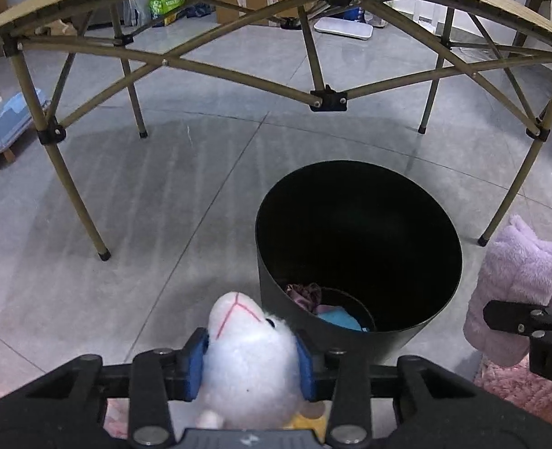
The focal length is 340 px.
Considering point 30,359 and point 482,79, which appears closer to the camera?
point 482,79

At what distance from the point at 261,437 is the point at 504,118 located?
1485mm

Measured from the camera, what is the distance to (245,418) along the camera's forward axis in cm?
10.6

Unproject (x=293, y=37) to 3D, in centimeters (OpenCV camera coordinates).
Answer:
(9.7, -92.0, 148.6)

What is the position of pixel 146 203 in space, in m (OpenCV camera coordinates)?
(-0.292, -0.051, 0.727)

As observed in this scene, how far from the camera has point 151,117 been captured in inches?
38.32

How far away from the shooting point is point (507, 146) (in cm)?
96.6

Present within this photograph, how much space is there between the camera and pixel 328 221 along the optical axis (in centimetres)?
46.7

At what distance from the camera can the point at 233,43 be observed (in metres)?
1.425

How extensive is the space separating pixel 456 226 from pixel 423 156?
0.827ft

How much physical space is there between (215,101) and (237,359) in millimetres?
1027

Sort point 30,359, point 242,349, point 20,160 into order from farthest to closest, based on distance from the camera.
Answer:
point 20,160, point 30,359, point 242,349

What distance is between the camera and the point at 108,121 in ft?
3.189

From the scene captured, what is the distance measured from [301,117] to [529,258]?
2.890 feet

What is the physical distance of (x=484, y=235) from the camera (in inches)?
25.96

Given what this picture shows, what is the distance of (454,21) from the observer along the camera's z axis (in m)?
1.719

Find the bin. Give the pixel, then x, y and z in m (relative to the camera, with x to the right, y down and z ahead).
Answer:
[408,332], at (0.117, 0.092, 0.269)

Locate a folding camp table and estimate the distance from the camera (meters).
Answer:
[172, 60], 0.353 meters

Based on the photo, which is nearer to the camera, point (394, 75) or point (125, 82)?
point (125, 82)

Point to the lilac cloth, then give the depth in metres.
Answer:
(515,287), 0.159 metres
